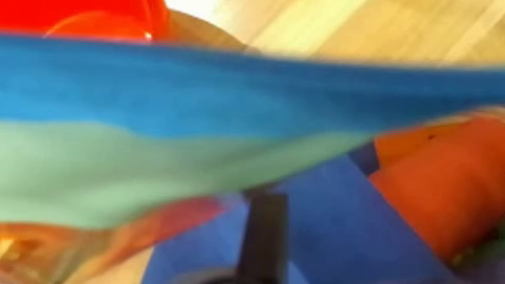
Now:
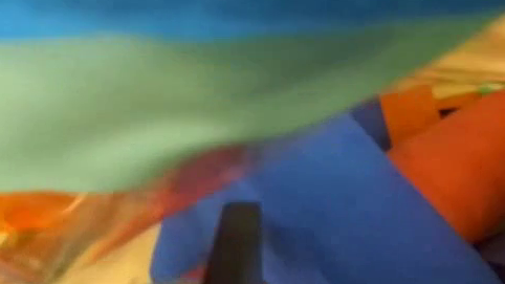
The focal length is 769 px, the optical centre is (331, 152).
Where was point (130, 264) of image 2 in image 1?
[128, 274]
